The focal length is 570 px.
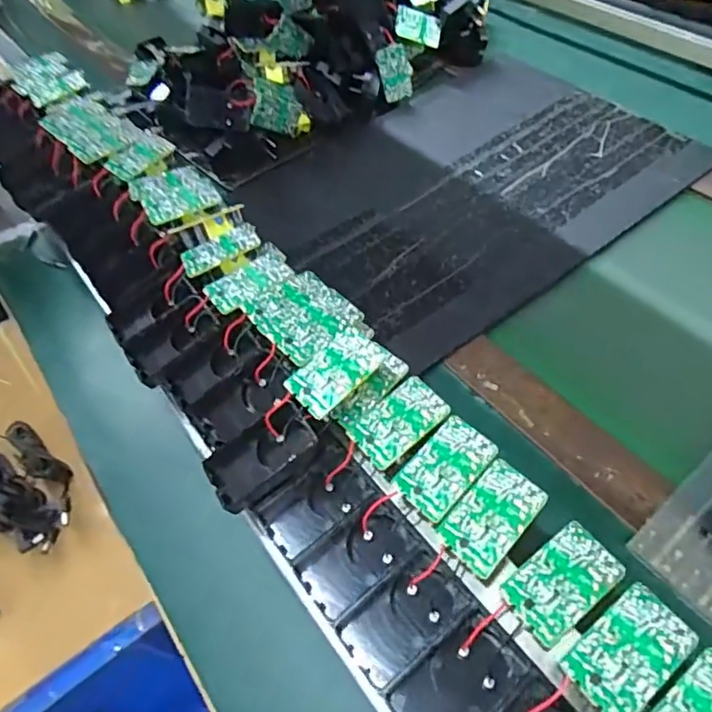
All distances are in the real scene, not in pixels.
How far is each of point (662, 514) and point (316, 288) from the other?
29.6cm

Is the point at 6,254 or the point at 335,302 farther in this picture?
the point at 6,254

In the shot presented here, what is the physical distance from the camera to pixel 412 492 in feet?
1.156

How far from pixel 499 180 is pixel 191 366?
16.15 inches

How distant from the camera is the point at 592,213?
58.8 cm

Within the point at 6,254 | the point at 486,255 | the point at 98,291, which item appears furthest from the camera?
the point at 6,254

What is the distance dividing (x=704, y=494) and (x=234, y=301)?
367mm

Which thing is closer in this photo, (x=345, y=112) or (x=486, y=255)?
(x=486, y=255)

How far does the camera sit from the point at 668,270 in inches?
21.26

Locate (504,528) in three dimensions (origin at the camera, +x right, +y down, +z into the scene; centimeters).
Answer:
(8.6, 9.9, 33.2)

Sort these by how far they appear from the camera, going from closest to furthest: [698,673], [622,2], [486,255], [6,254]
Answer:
[698,673] → [486,255] → [6,254] → [622,2]

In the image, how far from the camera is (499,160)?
2.165 feet

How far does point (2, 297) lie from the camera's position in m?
0.628

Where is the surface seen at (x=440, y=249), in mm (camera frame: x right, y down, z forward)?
(88, -110, 586)

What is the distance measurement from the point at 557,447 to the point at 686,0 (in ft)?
2.052

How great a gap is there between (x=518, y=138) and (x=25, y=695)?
715 millimetres

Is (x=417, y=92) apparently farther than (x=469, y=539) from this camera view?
Yes

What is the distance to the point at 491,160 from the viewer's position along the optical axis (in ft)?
2.174

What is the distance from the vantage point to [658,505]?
1.353 ft

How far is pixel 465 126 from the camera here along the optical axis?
711 millimetres

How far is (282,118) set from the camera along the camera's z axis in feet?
2.248

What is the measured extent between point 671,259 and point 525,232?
14.0 cm

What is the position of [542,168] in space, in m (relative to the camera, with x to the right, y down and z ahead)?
(0.213, -0.215, 0.641)
